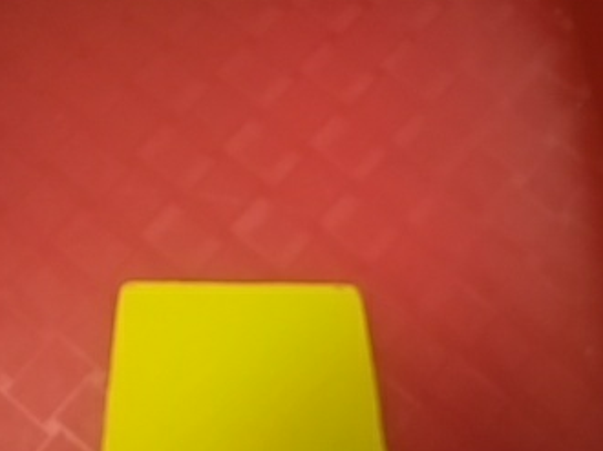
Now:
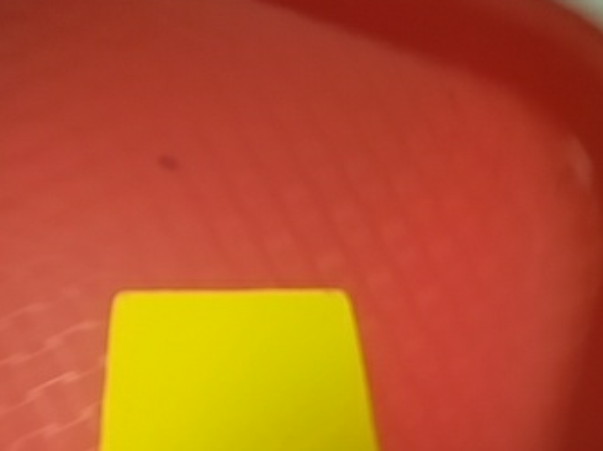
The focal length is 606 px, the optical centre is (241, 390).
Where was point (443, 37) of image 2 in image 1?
out of view
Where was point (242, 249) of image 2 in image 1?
out of view
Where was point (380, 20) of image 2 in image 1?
out of view
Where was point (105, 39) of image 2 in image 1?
out of view
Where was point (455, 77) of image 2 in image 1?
out of view
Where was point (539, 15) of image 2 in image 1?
out of view
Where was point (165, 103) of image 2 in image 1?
out of view
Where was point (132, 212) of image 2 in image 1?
out of view
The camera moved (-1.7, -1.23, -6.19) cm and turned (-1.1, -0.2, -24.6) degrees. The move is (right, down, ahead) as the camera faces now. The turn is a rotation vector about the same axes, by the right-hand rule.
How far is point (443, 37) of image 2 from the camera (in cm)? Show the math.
Same point in image 1: out of view, so can't triangulate
Depth by eye ~ 14.6 cm
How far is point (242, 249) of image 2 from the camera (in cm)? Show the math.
Same point in image 1: out of view, so can't triangulate
Depth by eye ~ 14.3 cm
